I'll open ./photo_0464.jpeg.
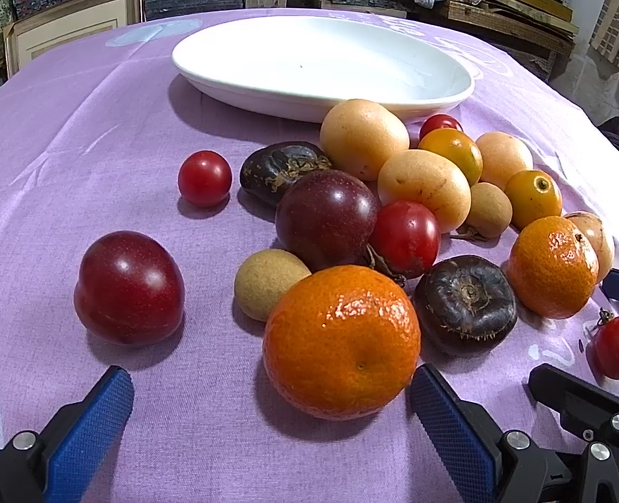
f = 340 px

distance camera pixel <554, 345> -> ~13cm.
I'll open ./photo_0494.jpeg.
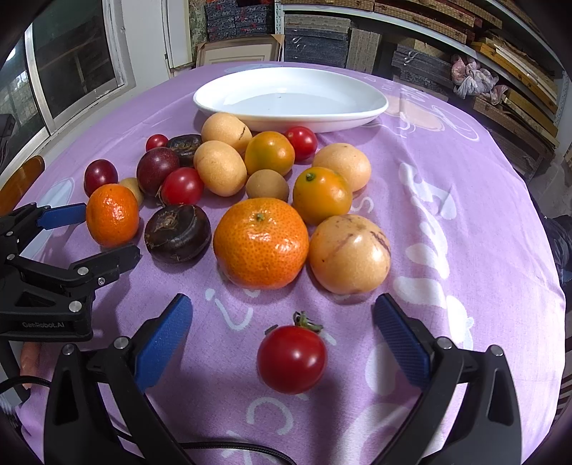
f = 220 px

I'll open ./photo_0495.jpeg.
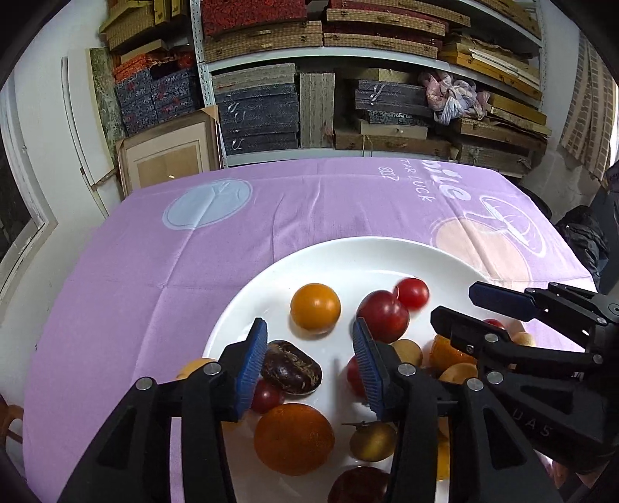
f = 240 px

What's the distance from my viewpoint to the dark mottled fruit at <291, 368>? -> ~13cm.
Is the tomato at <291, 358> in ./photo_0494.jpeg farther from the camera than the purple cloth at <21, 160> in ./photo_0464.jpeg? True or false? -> False.
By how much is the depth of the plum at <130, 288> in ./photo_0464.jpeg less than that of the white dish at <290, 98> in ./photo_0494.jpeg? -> 18cm.
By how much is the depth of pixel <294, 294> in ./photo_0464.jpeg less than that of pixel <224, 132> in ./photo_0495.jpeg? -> 92cm.
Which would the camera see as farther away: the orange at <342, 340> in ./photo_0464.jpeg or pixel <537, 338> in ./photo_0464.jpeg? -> Pixel <537, 338> in ./photo_0464.jpeg.
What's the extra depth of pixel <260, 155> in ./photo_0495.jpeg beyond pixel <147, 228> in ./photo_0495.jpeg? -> ~78cm.
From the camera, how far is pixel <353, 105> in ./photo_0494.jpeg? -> ~27cm.
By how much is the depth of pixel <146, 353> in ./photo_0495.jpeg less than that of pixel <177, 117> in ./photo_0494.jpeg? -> 9cm.
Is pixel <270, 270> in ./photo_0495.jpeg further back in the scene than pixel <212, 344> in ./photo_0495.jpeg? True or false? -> True.
